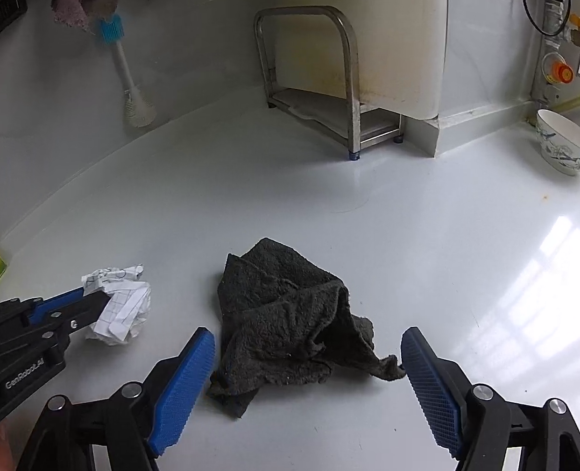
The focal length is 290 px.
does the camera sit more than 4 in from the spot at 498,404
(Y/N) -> N
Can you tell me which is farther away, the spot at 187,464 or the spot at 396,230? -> The spot at 396,230, I'd say.
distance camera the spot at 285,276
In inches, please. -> Close to 7.6 in.
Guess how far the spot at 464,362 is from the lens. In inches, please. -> 5.8 in or so.
